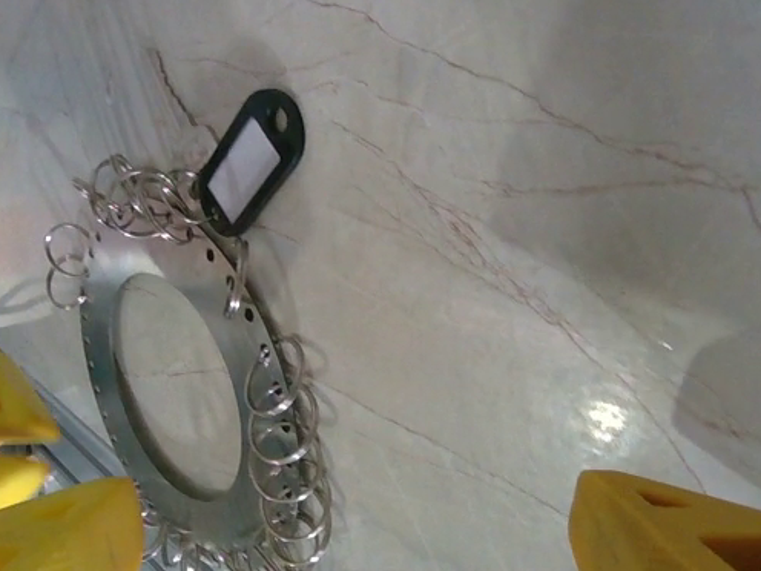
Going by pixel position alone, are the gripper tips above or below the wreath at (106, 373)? below
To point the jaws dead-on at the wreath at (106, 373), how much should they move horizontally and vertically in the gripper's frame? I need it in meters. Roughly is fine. 0.10 left; 0.08 down
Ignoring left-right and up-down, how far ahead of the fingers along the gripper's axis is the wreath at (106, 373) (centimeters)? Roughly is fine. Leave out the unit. 15
